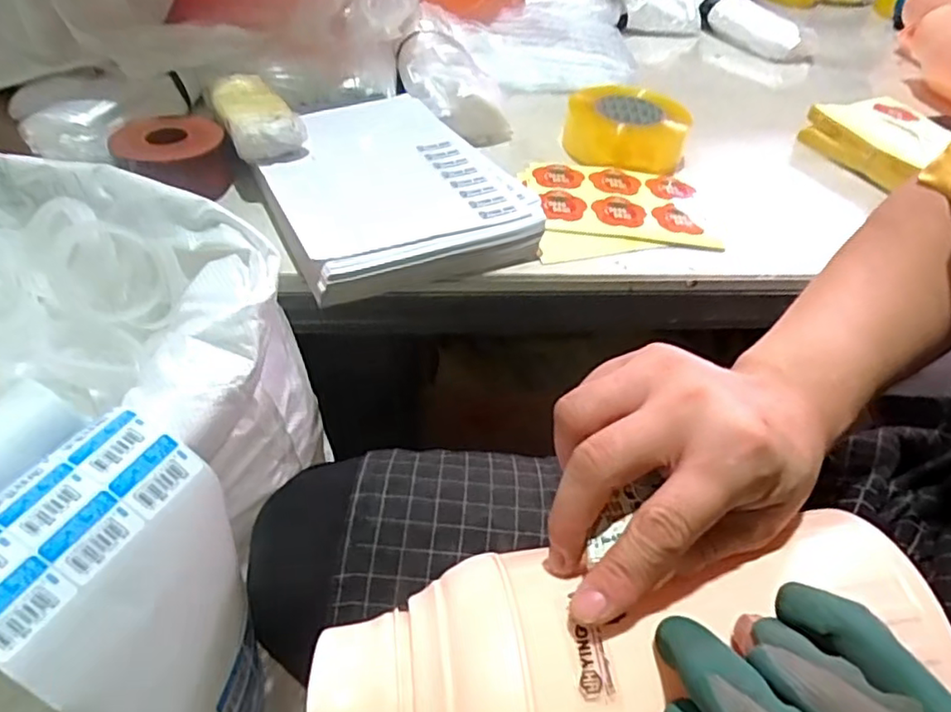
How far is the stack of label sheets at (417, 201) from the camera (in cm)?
61.1
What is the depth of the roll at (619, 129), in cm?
70.9
